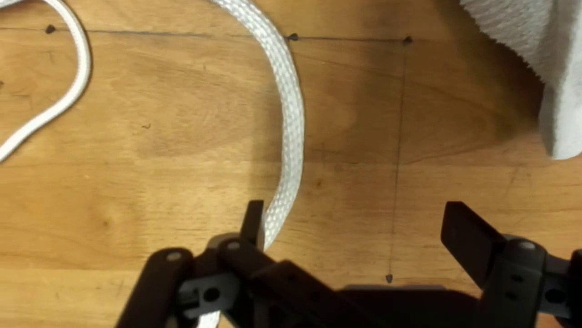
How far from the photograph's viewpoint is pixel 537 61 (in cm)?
17.3

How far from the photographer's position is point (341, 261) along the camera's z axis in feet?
0.741

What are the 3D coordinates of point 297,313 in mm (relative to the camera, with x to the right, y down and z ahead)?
(1, 35, 80)

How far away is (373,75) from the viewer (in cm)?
20.3

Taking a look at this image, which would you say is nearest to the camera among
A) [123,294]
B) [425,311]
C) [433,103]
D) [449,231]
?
[425,311]

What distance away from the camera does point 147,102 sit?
0.682 feet

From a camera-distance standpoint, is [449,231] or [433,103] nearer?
[449,231]

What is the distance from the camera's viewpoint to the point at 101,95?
0.680 ft

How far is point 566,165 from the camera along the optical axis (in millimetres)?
215

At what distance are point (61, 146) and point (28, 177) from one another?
0.103ft

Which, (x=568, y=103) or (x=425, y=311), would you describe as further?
(x=568, y=103)

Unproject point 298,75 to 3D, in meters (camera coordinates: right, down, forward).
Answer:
(0.004, -0.056, 0.204)

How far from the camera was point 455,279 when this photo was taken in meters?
0.228

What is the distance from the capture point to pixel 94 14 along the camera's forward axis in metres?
0.199

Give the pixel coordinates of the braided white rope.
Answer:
(292, 114)

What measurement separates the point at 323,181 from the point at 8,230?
0.212 metres

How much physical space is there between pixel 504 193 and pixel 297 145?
0.139 metres

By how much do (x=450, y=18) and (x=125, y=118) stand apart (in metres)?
0.207
